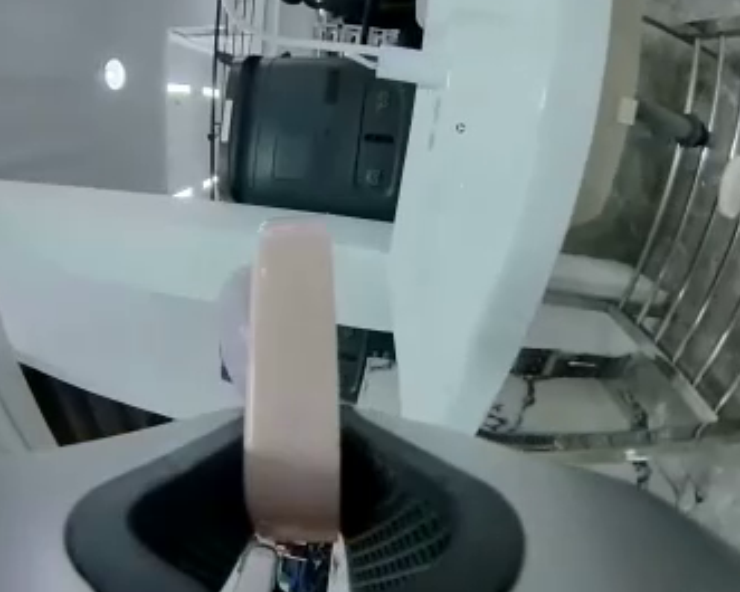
[INFO] sensor-to-point (59, 65) distance (centimetres): 283.5
[INFO] sensor-to-soap dish at (291, 349) distance (centimetres): 9.2
[INFO] camera-to-point (291, 211) distance (centimetres): 96.3
[INFO] distant one of point (323, 414), point (571, 409): point (571, 409)
